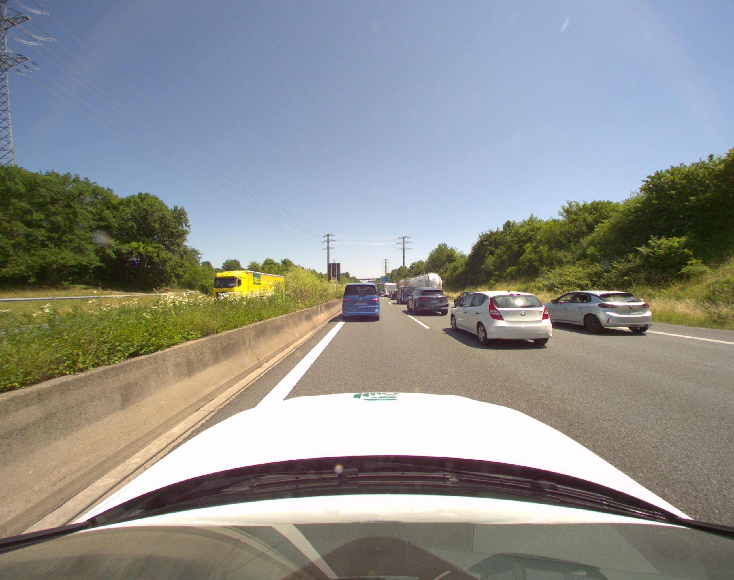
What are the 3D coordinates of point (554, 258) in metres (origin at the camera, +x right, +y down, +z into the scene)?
(21.31, -3.44, 32.08)

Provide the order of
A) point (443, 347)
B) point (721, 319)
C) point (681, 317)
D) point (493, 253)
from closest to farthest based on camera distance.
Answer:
point (443, 347) < point (721, 319) < point (681, 317) < point (493, 253)

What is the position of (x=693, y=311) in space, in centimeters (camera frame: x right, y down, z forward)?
(1370, 98, 1173)

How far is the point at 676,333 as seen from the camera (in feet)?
28.8

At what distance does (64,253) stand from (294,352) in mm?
52217

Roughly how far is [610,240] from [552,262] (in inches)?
274

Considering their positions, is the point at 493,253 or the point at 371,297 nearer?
the point at 371,297

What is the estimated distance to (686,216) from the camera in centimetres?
2139

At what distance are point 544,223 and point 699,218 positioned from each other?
22633 mm

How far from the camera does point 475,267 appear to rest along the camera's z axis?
51.6 m

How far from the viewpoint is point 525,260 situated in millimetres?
37287

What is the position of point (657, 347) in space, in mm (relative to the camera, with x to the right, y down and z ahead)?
(7133, 1467, 6861)

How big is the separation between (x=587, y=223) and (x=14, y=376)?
4000cm

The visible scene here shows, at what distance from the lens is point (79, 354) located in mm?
2530

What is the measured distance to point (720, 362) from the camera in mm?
5418

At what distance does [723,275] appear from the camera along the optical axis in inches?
612

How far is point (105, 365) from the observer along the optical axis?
2.74m

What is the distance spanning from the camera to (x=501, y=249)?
1961 inches

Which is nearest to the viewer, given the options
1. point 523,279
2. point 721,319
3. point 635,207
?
point 721,319

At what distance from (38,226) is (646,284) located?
71044 millimetres

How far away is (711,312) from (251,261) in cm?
7947

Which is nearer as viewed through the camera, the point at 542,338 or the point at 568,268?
the point at 542,338

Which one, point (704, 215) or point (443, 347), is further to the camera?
point (704, 215)
